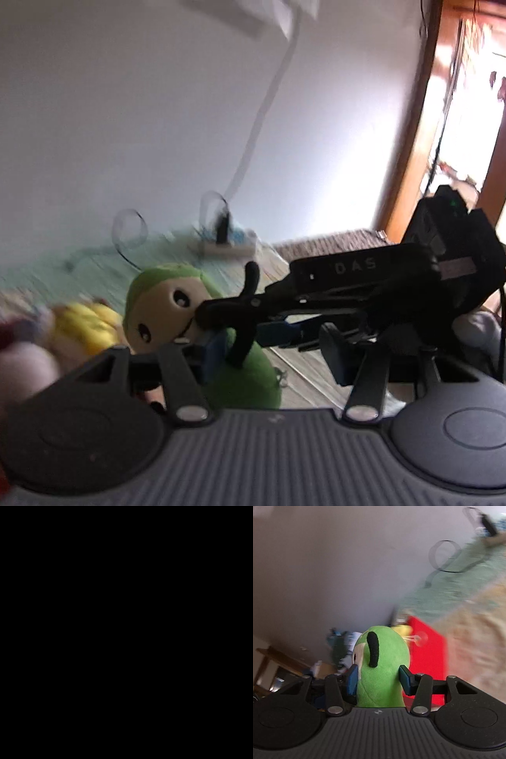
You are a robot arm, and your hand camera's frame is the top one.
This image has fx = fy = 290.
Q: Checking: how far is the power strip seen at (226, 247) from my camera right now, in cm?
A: roughly 70.2 centimetres
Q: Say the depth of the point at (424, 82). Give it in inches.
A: roughly 41.8 inches
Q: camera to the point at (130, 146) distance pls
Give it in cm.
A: roughly 60.9 centimetres
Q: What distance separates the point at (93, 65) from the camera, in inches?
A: roughly 17.7 inches
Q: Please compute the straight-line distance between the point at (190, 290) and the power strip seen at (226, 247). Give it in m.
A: roughly 0.499 metres
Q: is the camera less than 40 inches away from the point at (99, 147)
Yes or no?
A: yes
